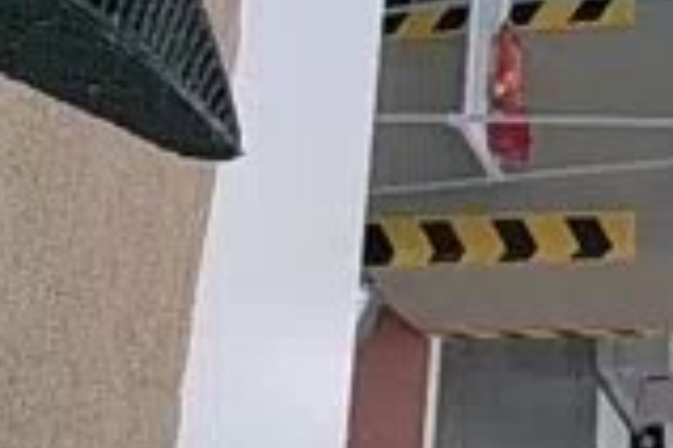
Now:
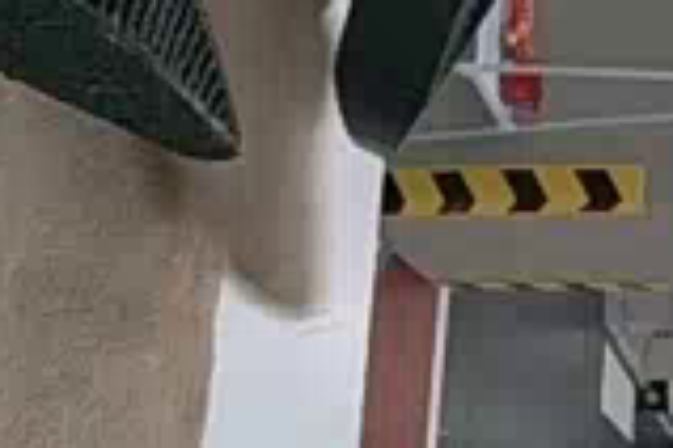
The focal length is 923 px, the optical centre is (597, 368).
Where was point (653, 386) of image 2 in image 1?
[648, 431]
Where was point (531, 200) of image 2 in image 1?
[521, 249]
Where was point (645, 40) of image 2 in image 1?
[632, 88]
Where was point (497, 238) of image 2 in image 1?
[487, 287]
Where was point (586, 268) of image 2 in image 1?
[578, 315]
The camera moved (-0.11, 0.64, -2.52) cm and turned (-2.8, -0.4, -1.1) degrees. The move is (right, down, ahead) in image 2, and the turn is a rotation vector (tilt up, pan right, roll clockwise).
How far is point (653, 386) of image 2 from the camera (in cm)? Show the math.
In image 1: (648, 431)
Lens distortion: small
Without the rotation = (648, 431) rotated by (2.8, 0.4, 1.1) degrees = (654, 387)
Shift in x = 654 - 653 = 1 px, too small to triangulate
Estimated depth ≈ 877.5 cm
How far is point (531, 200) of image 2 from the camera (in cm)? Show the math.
In image 1: (521, 249)
Lens distortion: small
Without the rotation = (521, 249) rotated by (2.8, 0.4, 1.1) degrees = (530, 202)
Shift in y = 202 - 200 = 2 px, too small to triangulate
Estimated depth ≈ 231.8 cm
